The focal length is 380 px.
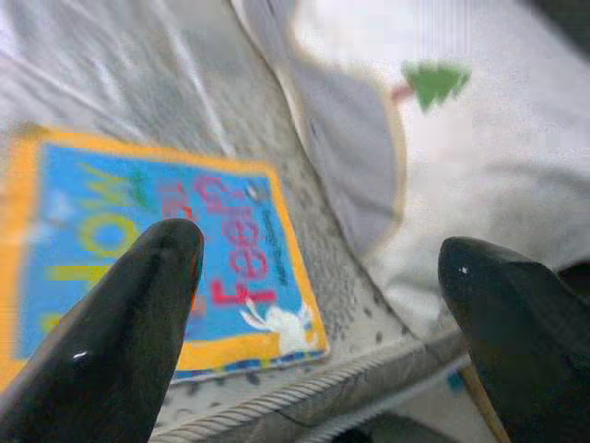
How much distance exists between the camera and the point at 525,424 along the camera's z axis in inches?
2.71

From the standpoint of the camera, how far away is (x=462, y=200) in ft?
0.805

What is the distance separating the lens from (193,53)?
1.219 feet

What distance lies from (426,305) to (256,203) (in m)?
0.145

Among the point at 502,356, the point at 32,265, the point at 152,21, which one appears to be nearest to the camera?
the point at 502,356

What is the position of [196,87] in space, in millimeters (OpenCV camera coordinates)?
(-95, -122, 343)

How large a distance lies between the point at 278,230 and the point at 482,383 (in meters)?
0.204

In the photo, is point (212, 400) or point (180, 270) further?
point (212, 400)

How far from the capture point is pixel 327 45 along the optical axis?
28.8 centimetres

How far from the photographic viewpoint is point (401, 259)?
0.254m

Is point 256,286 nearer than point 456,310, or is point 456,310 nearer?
point 456,310

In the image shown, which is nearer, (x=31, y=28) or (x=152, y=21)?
(x=31, y=28)

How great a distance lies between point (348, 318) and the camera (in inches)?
10.66

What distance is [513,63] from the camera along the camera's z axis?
0.267m

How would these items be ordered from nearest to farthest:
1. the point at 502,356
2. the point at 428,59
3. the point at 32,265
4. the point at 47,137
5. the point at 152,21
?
the point at 502,356, the point at 32,265, the point at 47,137, the point at 428,59, the point at 152,21

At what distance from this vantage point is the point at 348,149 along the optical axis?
0.273m

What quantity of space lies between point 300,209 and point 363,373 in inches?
5.29

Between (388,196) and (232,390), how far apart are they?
0.154m

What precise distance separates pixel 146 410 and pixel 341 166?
0.231 meters

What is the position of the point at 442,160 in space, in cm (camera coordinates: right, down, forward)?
(9.4, -3.9, 24.5)

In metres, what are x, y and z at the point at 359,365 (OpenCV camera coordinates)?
(0.040, 0.099, 0.254)

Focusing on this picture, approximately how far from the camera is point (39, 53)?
27.4 cm

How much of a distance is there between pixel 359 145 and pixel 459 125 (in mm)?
67
